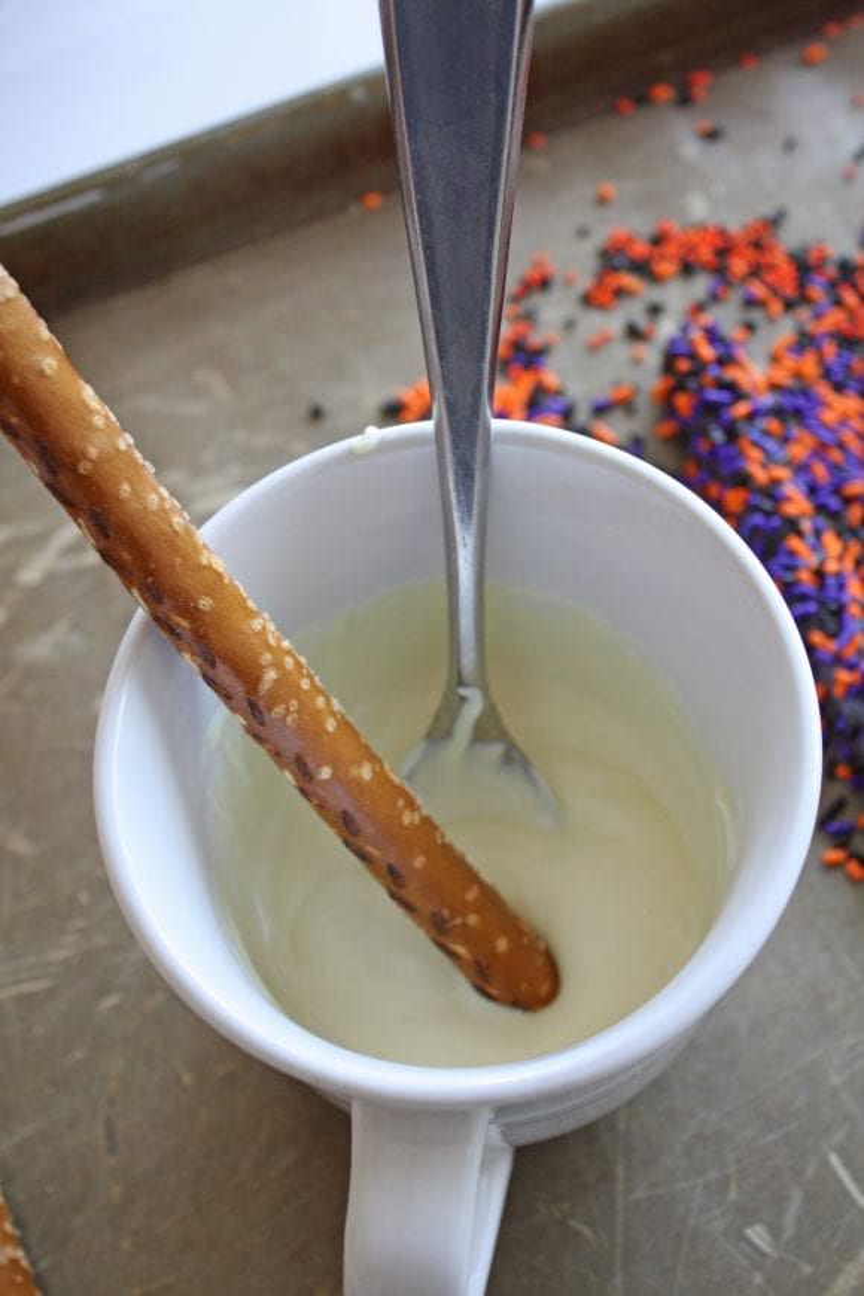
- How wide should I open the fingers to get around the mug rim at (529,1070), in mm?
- 74 mm
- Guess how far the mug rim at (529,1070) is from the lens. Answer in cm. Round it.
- 23 cm
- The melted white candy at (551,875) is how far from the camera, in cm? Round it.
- 30 cm
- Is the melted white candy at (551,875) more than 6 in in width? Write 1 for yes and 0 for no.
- 0
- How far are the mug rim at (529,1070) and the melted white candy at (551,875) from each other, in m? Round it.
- 0.07 m
